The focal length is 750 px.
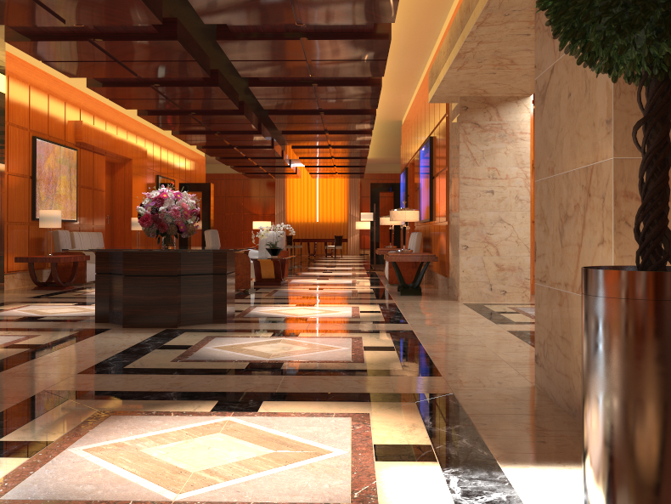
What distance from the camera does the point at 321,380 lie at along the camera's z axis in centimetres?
457

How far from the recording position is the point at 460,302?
32.7 ft

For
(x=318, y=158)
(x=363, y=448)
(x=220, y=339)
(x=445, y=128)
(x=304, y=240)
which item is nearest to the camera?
(x=363, y=448)

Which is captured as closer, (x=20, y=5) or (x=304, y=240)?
(x=20, y=5)

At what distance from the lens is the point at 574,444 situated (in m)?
3.18

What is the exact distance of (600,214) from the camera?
10.7 ft

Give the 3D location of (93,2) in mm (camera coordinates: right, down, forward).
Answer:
(-2515, -2581, 7723)

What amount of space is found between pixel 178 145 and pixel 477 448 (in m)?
22.0

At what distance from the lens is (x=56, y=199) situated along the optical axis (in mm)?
13883

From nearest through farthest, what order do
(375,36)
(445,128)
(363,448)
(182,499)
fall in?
(182,499), (363,448), (375,36), (445,128)

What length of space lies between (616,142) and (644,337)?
4.62 ft

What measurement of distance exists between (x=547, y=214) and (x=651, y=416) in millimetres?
2339

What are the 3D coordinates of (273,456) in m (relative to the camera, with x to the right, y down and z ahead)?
(-0.24, 0.81, 2.99)

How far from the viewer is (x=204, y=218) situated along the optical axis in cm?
2319

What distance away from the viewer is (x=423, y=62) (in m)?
14.3

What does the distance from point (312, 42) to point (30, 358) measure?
5.54m

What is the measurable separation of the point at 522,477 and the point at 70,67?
978cm

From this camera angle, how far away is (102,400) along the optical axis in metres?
3.99

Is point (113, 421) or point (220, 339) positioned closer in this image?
point (113, 421)

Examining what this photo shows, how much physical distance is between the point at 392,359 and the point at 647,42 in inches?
146

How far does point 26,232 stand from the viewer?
1275 centimetres

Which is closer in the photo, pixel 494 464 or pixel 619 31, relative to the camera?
pixel 619 31

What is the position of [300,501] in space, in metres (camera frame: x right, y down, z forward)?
(-0.12, 0.82, 2.50)
